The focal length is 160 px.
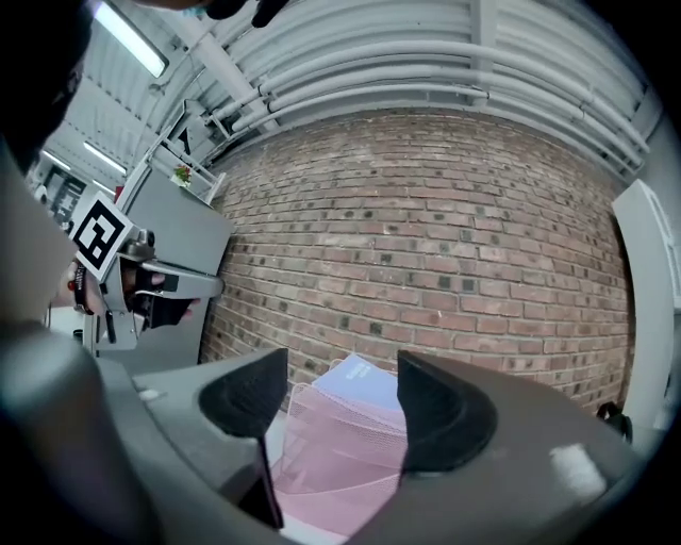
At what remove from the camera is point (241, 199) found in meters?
0.95

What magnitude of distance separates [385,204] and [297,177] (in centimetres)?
55.1

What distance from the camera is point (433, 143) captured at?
0.62 m

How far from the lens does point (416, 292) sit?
1.600 ft

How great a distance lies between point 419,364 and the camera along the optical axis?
70 mm

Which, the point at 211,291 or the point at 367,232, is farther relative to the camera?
the point at 367,232

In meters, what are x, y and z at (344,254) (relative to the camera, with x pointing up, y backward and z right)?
(0.066, -0.600, 0.010)

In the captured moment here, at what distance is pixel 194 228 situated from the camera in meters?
0.57

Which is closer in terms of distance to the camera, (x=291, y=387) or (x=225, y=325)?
(x=291, y=387)

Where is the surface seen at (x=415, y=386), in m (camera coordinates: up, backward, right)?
(-0.058, -0.068, 0.038)

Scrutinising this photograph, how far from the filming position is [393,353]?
45.9cm

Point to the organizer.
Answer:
(334,457)

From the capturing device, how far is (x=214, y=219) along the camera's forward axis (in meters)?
0.65

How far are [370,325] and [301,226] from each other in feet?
1.68

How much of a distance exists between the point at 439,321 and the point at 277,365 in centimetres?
50.6

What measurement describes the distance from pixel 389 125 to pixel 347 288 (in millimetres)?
1004

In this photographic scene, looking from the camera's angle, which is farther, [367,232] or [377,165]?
[377,165]

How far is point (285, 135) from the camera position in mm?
1068
